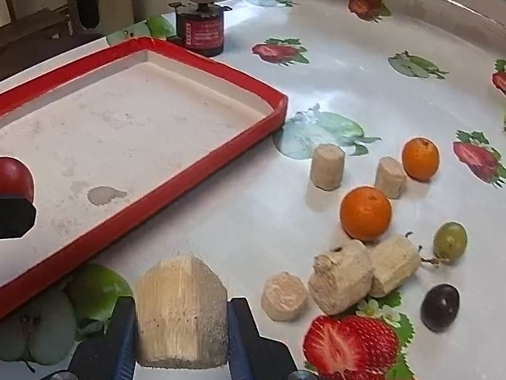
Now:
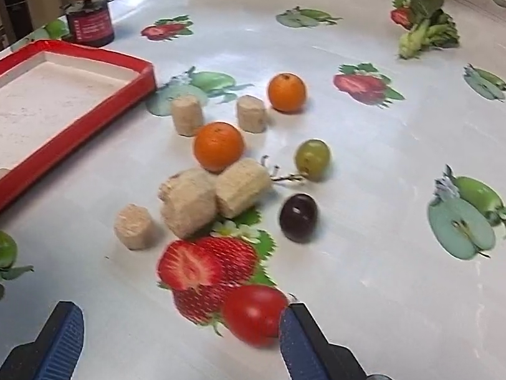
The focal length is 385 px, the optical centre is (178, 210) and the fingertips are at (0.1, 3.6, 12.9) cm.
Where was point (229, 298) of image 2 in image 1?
out of view
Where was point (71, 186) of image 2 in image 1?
[197, 227]
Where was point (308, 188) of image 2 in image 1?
[443, 272]
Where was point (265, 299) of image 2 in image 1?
out of view
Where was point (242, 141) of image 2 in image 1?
[391, 212]
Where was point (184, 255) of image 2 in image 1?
[329, 333]
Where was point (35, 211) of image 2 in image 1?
[153, 251]
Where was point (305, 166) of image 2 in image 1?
[446, 251]
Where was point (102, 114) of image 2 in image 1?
[234, 148]
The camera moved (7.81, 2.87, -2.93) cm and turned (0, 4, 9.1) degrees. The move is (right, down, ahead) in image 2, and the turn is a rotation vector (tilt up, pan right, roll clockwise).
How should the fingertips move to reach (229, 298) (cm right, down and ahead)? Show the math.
Same point in image 1: out of view, so can't triangulate
Depth ≈ 19.1 cm
Right of the camera ≈ 2.6 cm
Down from the camera ≈ 4.5 cm
From the fingertips = (right, down, depth) - fingertips = (2.6, 4.5, 19.1) - (0.1, 3.6, 12.9) = (2.5, 0.9, 6.2) cm
Is that point where the fingertips would close? no
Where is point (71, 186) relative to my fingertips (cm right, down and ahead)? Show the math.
Same point in image 1: (197, 227)
Lens distortion: small
Corrected for the turn = (197, 227) rotated by (0, -4, -9.1) degrees = (173, 226)
Parallax in x = 173 - 71 = 102 px
Pixels from centre = 173 - 178 = -5 px
Depth = (focal length · move right - pixels from centre · move ahead) / parallax = (385 · 7.81 - (-5) · (-2.93)) / 102 = (3006.85 - 14.65) / 102 = 2992.2 / 102 = 29.3 cm
Right of the camera ≈ -8.4 cm
Down from the camera ≈ -1.8 cm
From the fingertips = (right, down, depth) - fingertips = (-8.4, -1.8, 29.3) - (0.1, 3.6, 12.9) = (-8.5, -5.4, 16.4) cm
Is that point where the fingertips would close? no
